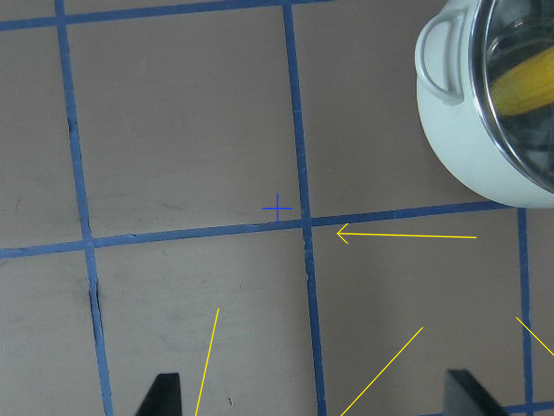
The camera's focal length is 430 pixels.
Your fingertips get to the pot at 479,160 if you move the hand 16 cm to the right, 9 cm up and 22 cm forward.
